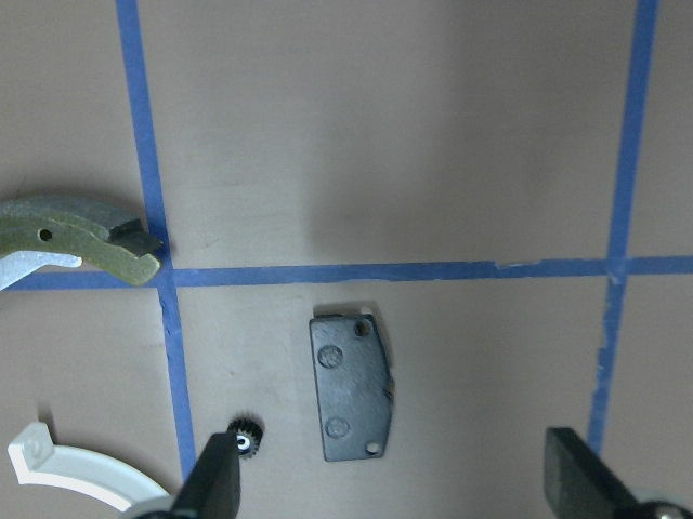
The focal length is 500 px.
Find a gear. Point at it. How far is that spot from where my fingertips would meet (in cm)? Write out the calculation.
Where the fingertips would meet: pixel (388, 441), depth ≈ 16.0 cm
Gear: pixel (249, 433), depth ≈ 28.7 cm
Ahead = object depth - fingertip depth = 28.7 - 16.0 = 12.7 cm
Right of the fingertips ≈ -6.9 cm
Down from the fingertips ≈ 4.1 cm
Distance = sqrt(ahead^2 + right^2 + down^2) = sqrt(12.7^2 + (-6.9)^2 + 4.1^2) = 15.0 cm
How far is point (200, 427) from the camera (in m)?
0.295
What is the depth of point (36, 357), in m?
0.284
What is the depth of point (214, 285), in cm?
27.0
